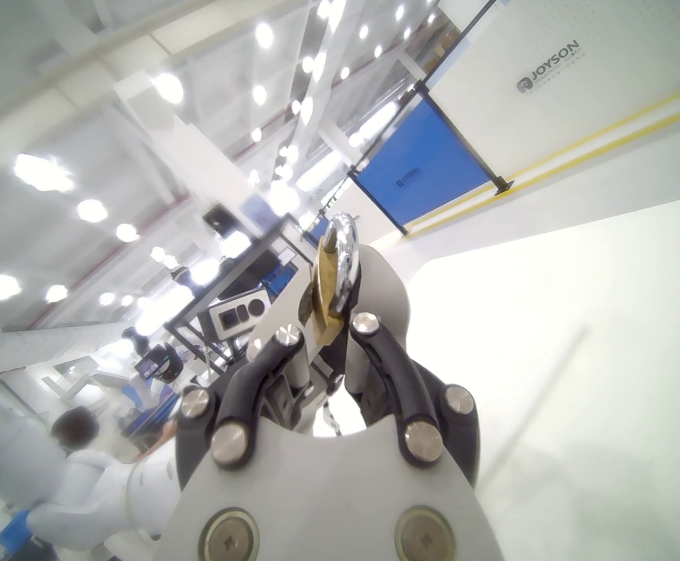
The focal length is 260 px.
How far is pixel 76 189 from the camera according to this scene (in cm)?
271.4

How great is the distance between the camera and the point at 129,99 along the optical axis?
1.913 m

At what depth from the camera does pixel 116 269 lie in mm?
4235

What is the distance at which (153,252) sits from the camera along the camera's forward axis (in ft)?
15.282

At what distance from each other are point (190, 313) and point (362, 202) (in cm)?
265.5

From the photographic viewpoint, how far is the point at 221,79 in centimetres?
303.6

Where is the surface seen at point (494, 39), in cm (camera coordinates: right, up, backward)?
(103.8, 148.6, -151.1)

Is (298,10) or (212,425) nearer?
(212,425)

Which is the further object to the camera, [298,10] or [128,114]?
[298,10]

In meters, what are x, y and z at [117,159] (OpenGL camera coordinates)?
(-2.497, 1.292, -2.837)

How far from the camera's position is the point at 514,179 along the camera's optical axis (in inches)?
82.63

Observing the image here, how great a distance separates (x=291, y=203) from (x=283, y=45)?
8.906 ft

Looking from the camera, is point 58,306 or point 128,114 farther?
point 58,306

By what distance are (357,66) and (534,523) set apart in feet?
19.041

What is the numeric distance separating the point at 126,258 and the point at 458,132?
5171 mm

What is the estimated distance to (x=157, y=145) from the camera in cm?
244.0

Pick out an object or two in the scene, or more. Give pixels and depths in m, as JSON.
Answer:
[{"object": "rounded chrome shackle", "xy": [346, 250], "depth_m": 0.107}]

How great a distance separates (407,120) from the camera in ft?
7.650
